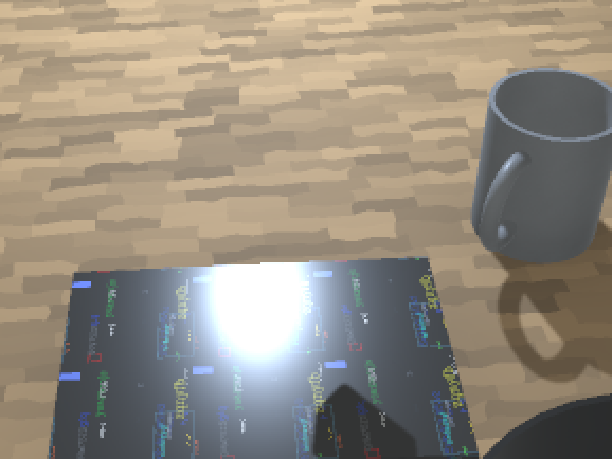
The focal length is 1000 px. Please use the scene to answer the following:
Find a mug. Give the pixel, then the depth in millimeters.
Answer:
(545, 166), 545 millimeters

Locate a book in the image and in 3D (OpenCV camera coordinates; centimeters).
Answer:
[257,383], at (-2.4, 7.6, 48.7)

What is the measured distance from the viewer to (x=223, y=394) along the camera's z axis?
481 millimetres

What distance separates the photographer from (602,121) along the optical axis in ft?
1.92

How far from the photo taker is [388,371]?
495mm

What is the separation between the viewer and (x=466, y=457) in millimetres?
458
